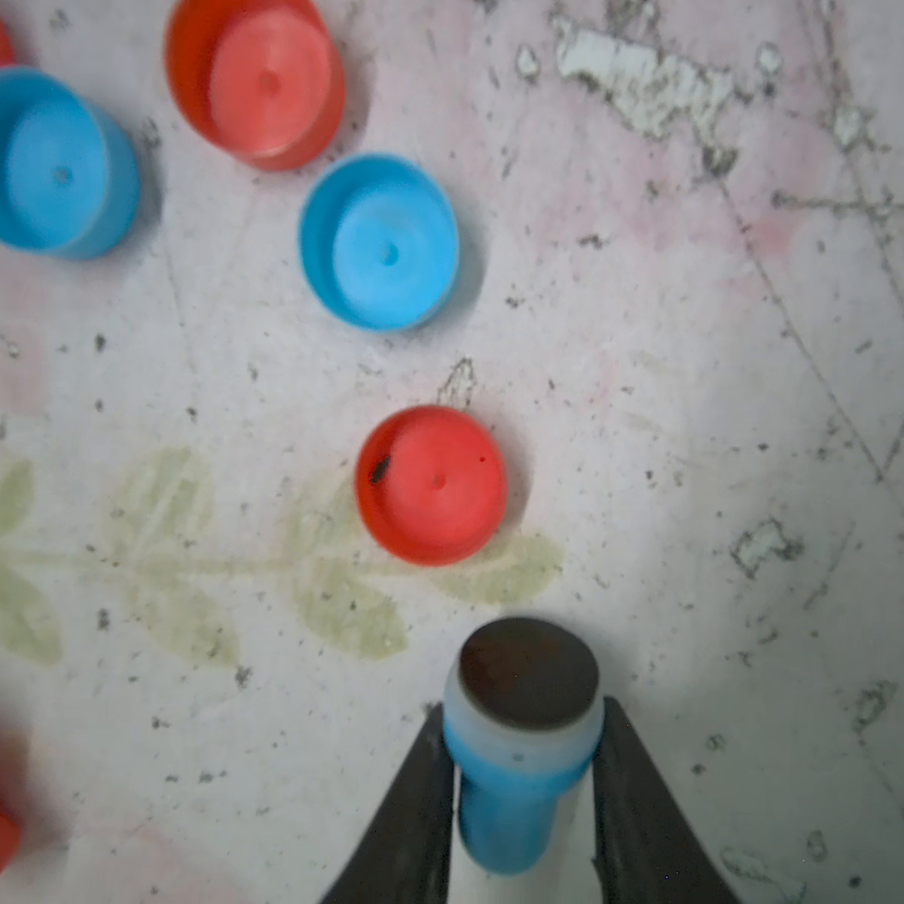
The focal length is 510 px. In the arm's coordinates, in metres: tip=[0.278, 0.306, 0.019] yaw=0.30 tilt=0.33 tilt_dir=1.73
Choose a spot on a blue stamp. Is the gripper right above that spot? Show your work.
Blue stamp: at (525, 752)
Going straight down, the gripper lands at: (520, 730)
Error right in the image: about 0.000 m
Error up in the image: about 0.010 m (measured in the arm's xy plane; from this camera angle, the point appears below the landing spot)
Image right, in the arm's axes = (cos(yaw), sin(yaw)) = (cos(0.30), sin(0.30)) = (0.955, 0.296)
Image up, in the arm's axes = (-sin(yaw), cos(yaw)) = (-0.296, 0.955)
Move = error right * image right + error up * image up = 0.000 * (0.955, 0.296) + 0.010 * (-0.296, 0.955) = (-0.003, 0.010) m
Goal = tip + move = (0.278, 0.306) + (-0.003, 0.010) = (0.275, 0.316) m
Length of the move = sqrt((-0.003)^2 + 0.010^2) = 0.010 m
Lined up (within 0.02 m)? 0.010 < 0.02, so yes
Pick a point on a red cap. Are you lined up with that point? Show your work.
Red cap: at (432, 485)
Going straight down, the gripper lands at: (520, 730)
Error right in the image: about -0.016 m
Error up in the image: about 0.043 m
Image right, in the arm's axes = (cos(yaw), sin(yaw)) = (cos(0.30), sin(0.30)) = (0.955, 0.296)
Image up, in the arm's axes = (-sin(yaw), cos(yaw)) = (-0.296, 0.955)
Move = error right * image right + error up * image up = -0.016 * (0.955, 0.296) + 0.043 * (-0.296, 0.955) = (-0.028, 0.036) m
Goal = tip + move = (0.278, 0.306) + (-0.028, 0.036) = (0.250, 0.342) m
Length of the move = sqrt((-0.028)^2 + 0.036^2) = 0.046 m
Lined up (within 0.02 m)? 0.046 >= 0.02, so no
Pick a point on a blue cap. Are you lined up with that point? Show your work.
Blue cap: at (381, 242)
Going straight down, the gripper lands at: (520, 730)
Error right in the image: about -0.025 m
Error up in the image: about 0.083 m
Image right, in the arm's axes = (cos(yaw), sin(yaw)) = (cos(0.30), sin(0.30)) = (0.955, 0.296)
Image up, in the arm's axes = (-sin(yaw), cos(yaw)) = (-0.296, 0.955)
Move = error right * image right + error up * image up = -0.025 * (0.955, 0.296) + 0.083 * (-0.296, 0.955) = (-0.048, 0.072) m
Goal = tip + move = (0.278, 0.306) + (-0.048, 0.072) = (0.230, 0.378) m
Length of the move = sqrt((-0.048)^2 + 0.072^2) = 0.087 m
Lined up (within 0.02 m)? 0.087 >= 0.02, so no
